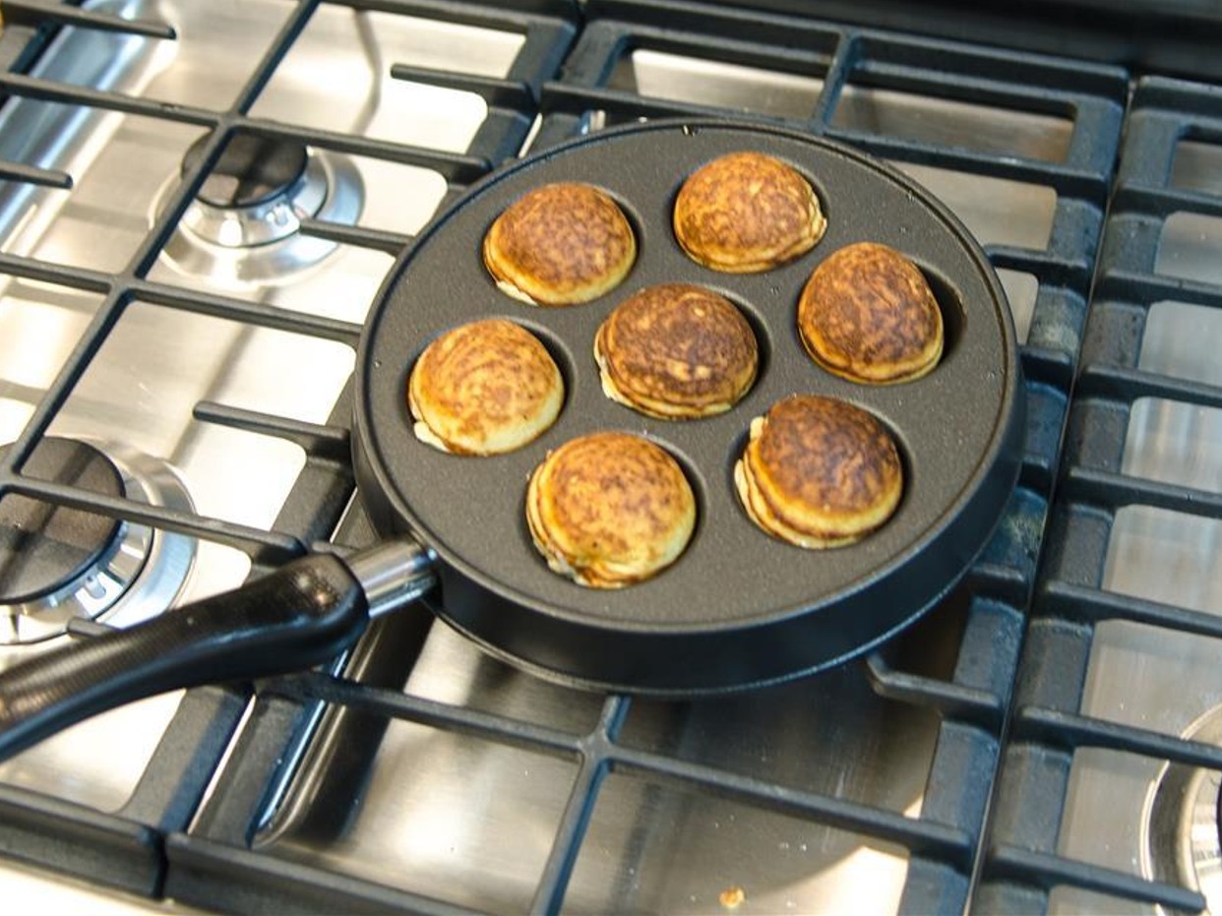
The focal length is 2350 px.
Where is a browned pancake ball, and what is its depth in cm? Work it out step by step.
Pixel: (610, 510)
Endpoints: (525, 506), (696, 513)
Apparent size = √((696 − 525)² + (513 − 506)²) = 171 px
Real size ≈ 5.9 cm
Depth = focal length × real size / apparent size = 2350 × 5.9 / 171 = 81.1 cm
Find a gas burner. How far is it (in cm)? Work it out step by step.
Pixel: (260, 210)
Endpoints: (165, 248), (359, 176)
Apparent size = √((359 − 165)² + (248 − 176)²) = 207 px
Real size ≈ 8.7 cm
Depth = focal length × real size / apparent size = 2350 × 8.7 / 207 = 98.8 cm
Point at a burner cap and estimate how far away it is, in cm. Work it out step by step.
Pixel: (248, 170)
Endpoints: (184, 176), (306, 160)
Apparent size = √((306 − 184)² + (176 − 160)²) = 123 px
Real size ≈ 5.2 cm
Depth = focal length × real size / apparent size = 2350 × 5.2 / 123 = 99.3 cm
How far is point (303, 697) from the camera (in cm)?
82.7
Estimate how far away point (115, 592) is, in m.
0.878
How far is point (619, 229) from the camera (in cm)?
89.9
